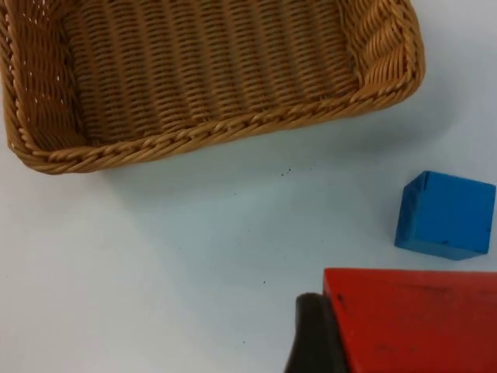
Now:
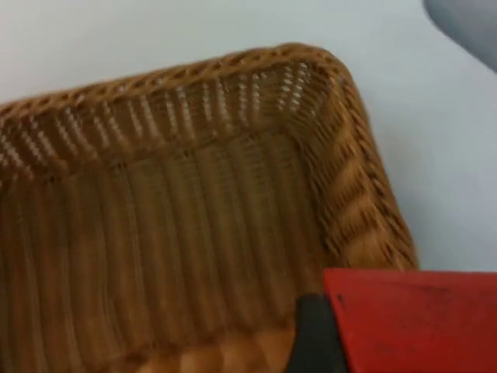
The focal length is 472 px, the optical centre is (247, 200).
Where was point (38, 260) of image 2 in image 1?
[110, 56]
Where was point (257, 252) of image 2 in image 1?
[289, 54]
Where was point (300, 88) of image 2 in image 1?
out of view
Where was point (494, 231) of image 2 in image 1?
[484, 44]
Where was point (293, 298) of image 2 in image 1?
[318, 88]
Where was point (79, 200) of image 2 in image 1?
[141, 11]
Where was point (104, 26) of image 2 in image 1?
out of view
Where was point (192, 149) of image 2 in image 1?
out of view
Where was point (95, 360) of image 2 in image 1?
[161, 129]
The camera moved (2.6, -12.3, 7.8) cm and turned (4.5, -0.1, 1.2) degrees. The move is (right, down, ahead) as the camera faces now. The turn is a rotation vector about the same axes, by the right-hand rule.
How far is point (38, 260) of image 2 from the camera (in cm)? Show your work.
Match in image 1: (110, 56)
Lens distortion: small
With the camera's turn undone = (110, 56) rotated by (-4.5, 0.1, -1.2) degrees = (111, 99)
Disparity in y = 99 - 260 = -161 px
Pixels from centre = 99 - 200 = -101 px
Depth = (focal length * move down - pixels from centre * move ahead) / disparity = (472 * (-12.3) - (-101) * 7.8) / (-161) = (-5805.6 - (-787.8)) / (-161) = -5017.8 / (-161) = 31.2 cm
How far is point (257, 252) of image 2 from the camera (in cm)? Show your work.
Match in image 1: (289, 54)
Lens distortion: small
With the camera's turn undone = (289, 54) rotated by (-4.5, 0.1, -1.2) degrees = (286, 93)
Disparity in y = 93 - 252 = -159 px
Pixels from centre = 93 - 200 = -107 px
Depth = (focal length * move down - pixels from centre * move ahead) / disparity = (472 * (-12.3) - (-107) * 7.8) / (-159) = (-5805.6 - (-834.6)) / (-159) = -4971 / (-159) = 31.3 cm
